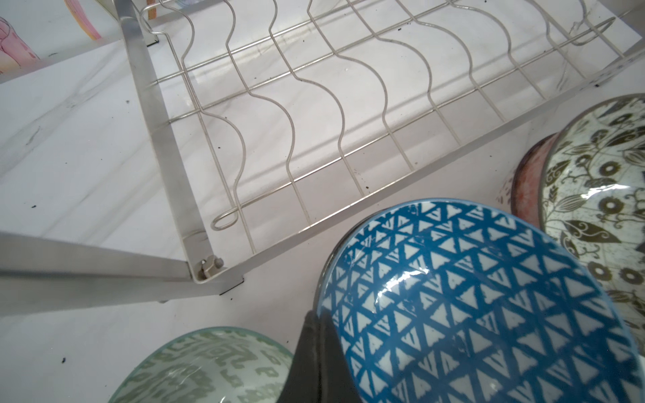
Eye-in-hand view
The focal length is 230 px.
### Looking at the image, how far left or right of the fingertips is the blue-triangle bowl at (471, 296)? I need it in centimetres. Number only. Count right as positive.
+8.0

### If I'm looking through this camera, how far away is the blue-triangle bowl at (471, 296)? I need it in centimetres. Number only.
11.8

